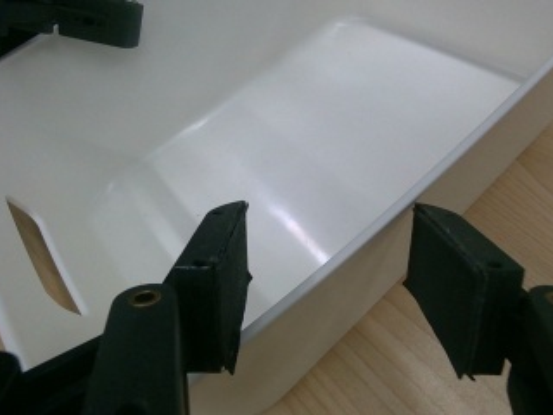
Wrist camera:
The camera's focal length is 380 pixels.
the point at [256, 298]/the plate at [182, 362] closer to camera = Not in the image
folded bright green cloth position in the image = Not in the image
the point at [203, 204] depth (from camera) = 23.4 cm
the point at [187, 125] depth estimate = 27.3 cm
the bin at [294, 121] range from camera = 25.5 cm
